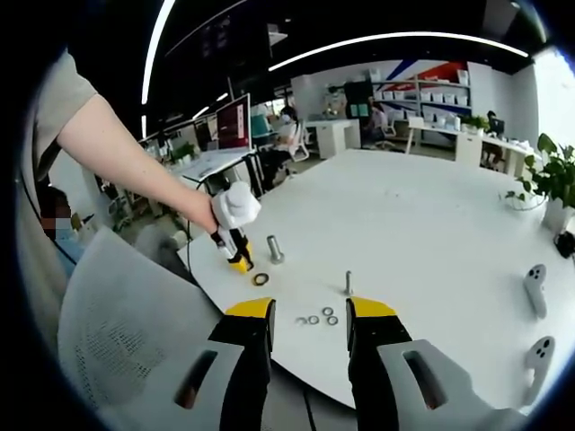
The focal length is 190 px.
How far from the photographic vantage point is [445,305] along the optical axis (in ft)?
0.757

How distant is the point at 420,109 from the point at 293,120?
148.23 inches

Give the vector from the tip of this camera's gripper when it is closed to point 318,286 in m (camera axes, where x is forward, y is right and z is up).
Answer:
(0.210, 0.018, -0.077)

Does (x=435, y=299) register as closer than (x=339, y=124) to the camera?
Yes

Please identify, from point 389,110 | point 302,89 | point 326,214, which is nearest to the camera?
point 326,214

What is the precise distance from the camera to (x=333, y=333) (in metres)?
0.250

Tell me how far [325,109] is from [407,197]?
17.295 ft

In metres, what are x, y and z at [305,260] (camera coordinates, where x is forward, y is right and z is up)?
(0.405, 0.007, -0.098)

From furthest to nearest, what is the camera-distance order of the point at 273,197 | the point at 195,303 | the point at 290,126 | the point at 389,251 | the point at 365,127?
the point at 365,127 → the point at 290,126 → the point at 273,197 → the point at 389,251 → the point at 195,303

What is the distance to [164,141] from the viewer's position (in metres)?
3.549

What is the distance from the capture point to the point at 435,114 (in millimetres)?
3539

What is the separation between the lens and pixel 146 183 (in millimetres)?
223

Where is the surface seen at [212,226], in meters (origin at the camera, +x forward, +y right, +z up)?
(0.318, -0.163, -0.020)

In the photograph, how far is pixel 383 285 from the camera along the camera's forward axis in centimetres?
30.8

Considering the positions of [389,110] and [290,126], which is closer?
[290,126]

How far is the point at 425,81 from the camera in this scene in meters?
3.289

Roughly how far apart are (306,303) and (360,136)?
4.201 meters

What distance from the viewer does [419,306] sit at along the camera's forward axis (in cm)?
25.0

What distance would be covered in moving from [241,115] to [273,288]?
2.258ft

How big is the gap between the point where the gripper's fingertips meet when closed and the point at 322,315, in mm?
192

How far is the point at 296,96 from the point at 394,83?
298.5cm

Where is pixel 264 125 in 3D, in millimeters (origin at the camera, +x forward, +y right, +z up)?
(2046, -449, 1073)

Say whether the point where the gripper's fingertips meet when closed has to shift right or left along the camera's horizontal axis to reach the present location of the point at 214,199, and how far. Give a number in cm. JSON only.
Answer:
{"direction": "left", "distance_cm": 16.6}

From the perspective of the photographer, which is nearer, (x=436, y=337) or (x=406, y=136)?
(x=436, y=337)

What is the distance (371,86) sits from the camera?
10.352ft

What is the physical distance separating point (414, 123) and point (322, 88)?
3806 mm

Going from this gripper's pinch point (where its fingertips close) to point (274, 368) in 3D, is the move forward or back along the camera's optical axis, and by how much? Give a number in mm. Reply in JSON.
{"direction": "forward", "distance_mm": 84}
